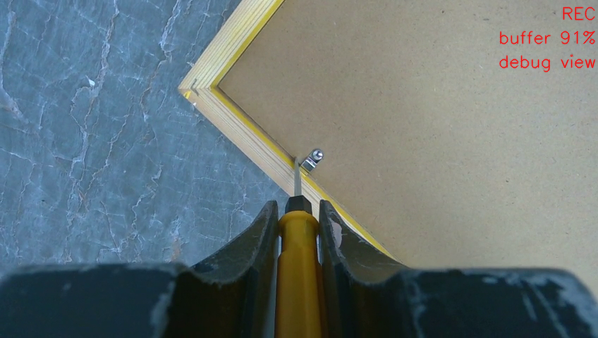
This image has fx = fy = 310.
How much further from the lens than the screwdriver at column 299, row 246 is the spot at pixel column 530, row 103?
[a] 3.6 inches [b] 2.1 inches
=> b
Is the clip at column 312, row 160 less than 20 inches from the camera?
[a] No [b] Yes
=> b
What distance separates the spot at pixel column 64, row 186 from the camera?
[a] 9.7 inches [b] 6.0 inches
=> a
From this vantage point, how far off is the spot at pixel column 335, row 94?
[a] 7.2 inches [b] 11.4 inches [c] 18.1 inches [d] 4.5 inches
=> a
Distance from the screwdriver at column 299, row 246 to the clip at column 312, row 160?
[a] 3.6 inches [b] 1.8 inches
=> a
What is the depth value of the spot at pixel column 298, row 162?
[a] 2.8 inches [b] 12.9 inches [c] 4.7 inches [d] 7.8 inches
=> d
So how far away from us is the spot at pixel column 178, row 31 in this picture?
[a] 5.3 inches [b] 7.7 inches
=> b
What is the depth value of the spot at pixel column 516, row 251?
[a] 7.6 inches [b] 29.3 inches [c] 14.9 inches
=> a
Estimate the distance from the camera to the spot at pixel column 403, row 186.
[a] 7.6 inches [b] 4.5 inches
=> a
